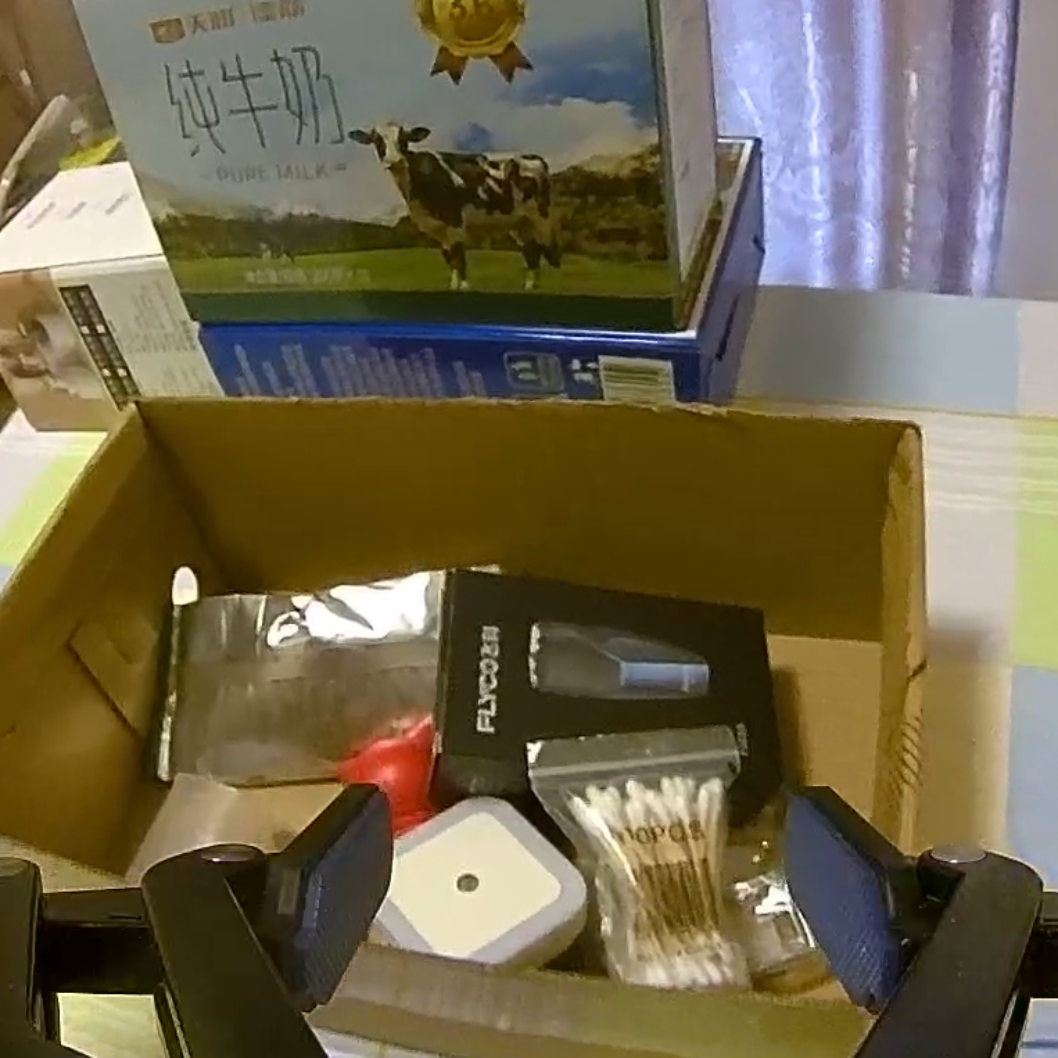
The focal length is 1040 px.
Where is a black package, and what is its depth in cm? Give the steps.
Pixel: (533, 660)
Edge pixels: (440, 687), (774, 709)
Apparent size = √((774 − 440)² + (709 − 687)²) = 335 px
Physical size ≈ 12.5 cm
Distance = focal length × physical size ÷ apparent size = 1040 × 12.5 ÷ 335 = 38.8 cm
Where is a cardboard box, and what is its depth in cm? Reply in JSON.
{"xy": [401, 90], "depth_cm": 40.7}
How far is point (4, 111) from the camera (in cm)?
119.2
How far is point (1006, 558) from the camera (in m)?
0.47
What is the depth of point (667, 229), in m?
0.43
